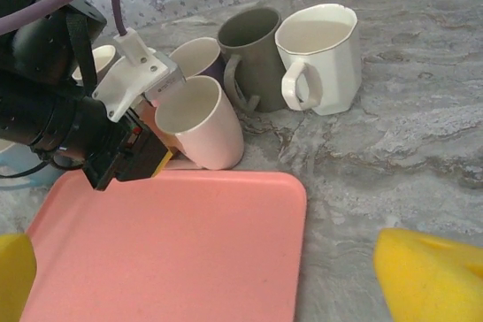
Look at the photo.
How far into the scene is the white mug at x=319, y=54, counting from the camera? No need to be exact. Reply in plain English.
Depth: 34 cm.

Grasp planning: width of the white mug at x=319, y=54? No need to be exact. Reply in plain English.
I'd estimate 8 cm.

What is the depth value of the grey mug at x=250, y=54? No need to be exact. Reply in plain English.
The grey mug at x=250, y=54 sits about 39 cm away.

